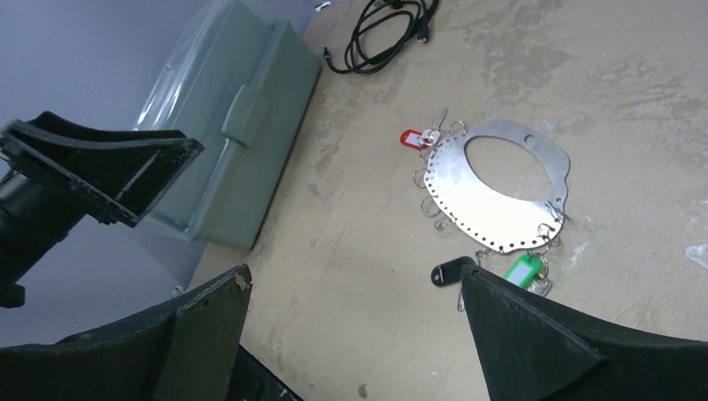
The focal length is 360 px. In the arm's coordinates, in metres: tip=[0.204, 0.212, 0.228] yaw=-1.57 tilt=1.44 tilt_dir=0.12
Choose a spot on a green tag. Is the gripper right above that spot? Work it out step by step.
Green tag: at (527, 266)
Spot straight below the gripper: (539, 351)
Error right in the picture ~ 0.009 m, ignoring height (the point only appears left of the landing spot because of the viewpoint)
Error up in the picture ~ 0.066 m
Picture right, in the arm's axes = (cos(yaw), sin(yaw)) = (cos(-1.57), sin(-1.57)) = (0.001, -1.000)
Picture up, in the arm's axes = (-sin(yaw), cos(yaw)) = (1.000, 0.001)
Move = error right * picture right + error up * picture up = 0.009 * (0.001, -1.000) + 0.066 * (1.000, 0.001) = (0.066, -0.009) m
Goal = tip + move = (0.204, 0.212) + (0.066, -0.009) = (0.270, 0.203) m
Distance to move = sqrt(0.066**2 + (-0.009)**2) = 0.067 m
Lined up (within 0.02 m)? 0.067 >= 0.02, so no
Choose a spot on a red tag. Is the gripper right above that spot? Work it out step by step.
Red tag: at (412, 135)
Spot straight below the gripper: (539, 351)
Error right in the picture ~ -0.086 m
Error up in the picture ~ 0.274 m
Picture right, in the arm's axes = (cos(yaw), sin(yaw)) = (cos(-1.57), sin(-1.57)) = (0.001, -1.000)
Picture up, in the arm's axes = (-sin(yaw), cos(yaw)) = (1.000, 0.001)
Move = error right * picture right + error up * picture up = -0.086 * (0.001, -1.000) + 0.274 * (1.000, 0.001) = (0.274, 0.086) m
Goal = tip + move = (0.204, 0.212) + (0.274, 0.086) = (0.478, 0.298) m
Distance to move = sqrt(0.274**2 + 0.086**2) = 0.287 m
Lined up (within 0.02 m)? 0.287 >= 0.02, so no
